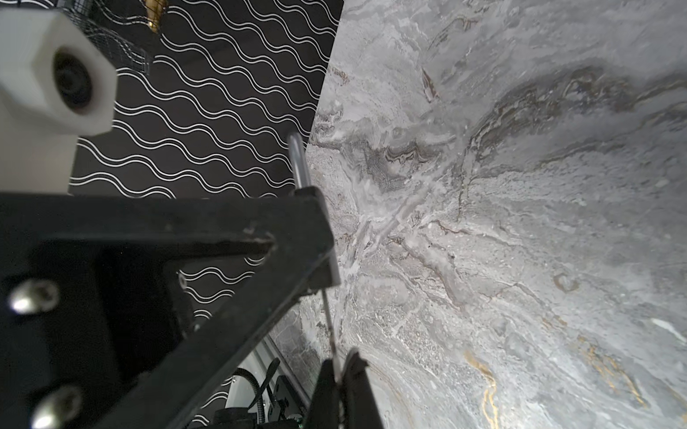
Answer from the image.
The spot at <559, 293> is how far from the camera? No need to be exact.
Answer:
The camera is 21 centimetres from the spot at <559, 293>.
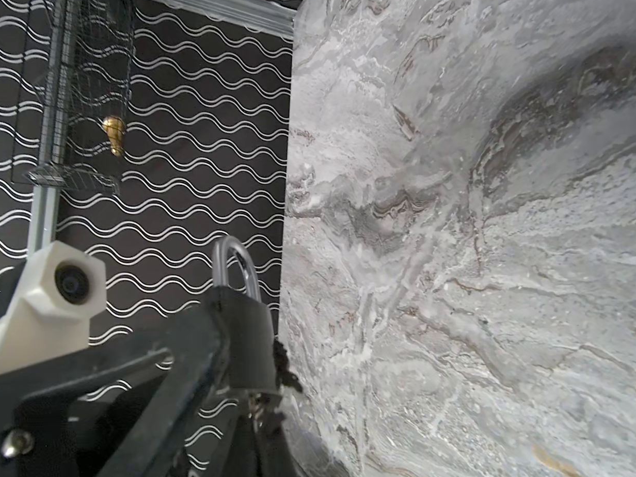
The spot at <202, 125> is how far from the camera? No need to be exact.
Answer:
The camera is 62 centimetres from the spot at <202, 125>.
